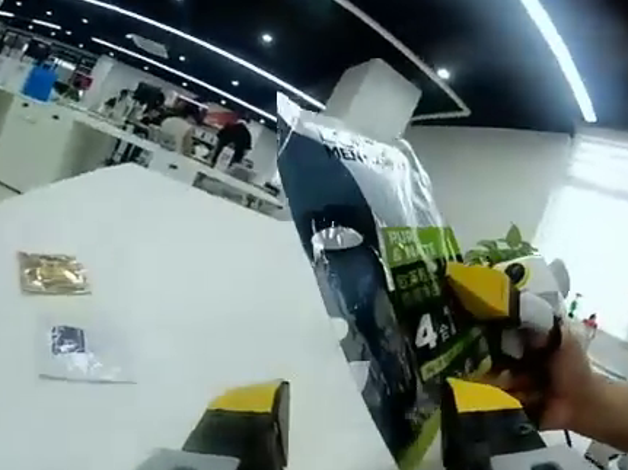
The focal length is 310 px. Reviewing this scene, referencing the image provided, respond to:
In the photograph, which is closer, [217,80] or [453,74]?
[453,74]

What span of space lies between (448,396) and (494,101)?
10.742ft

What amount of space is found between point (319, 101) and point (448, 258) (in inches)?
191.07

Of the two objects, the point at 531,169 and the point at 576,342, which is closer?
the point at 576,342

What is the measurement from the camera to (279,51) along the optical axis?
3.70m

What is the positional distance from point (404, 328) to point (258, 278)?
0.31 m

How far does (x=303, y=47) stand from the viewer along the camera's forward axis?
339.1 centimetres

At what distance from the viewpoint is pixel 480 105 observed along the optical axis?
8.872 feet

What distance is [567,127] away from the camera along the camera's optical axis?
2058 mm

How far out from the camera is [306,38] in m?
3.17

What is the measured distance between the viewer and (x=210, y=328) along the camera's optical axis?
224 mm

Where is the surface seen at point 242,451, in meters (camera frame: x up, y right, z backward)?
(-0.056, -0.021, -0.065)

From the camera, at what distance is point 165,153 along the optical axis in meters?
2.26

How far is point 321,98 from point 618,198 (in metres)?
4.14

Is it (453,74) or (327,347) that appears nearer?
(327,347)

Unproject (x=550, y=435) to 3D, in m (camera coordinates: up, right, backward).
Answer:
(-0.224, 0.247, -0.207)

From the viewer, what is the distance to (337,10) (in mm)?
2485
